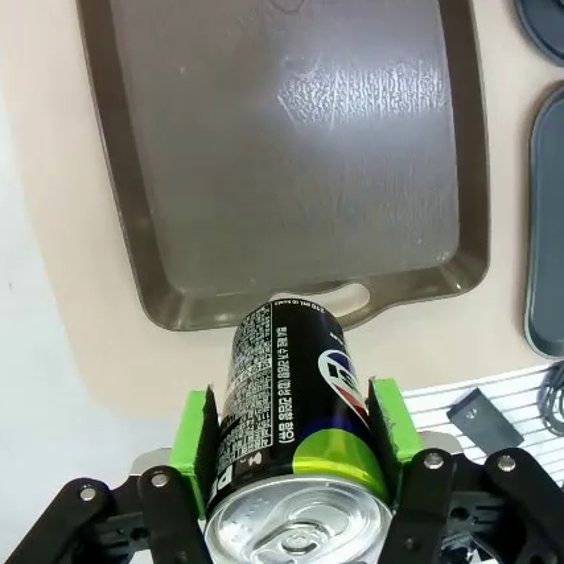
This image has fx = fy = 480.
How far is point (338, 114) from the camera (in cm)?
34.2
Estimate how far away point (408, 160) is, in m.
0.356
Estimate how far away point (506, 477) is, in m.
0.087
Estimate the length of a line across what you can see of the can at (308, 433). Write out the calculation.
True size ≈ 3.8 cm
Opposite edges: (221, 436), (369, 431)
Size in pixels = √((369 − 221)² + (436 − 431)²) = 148 px
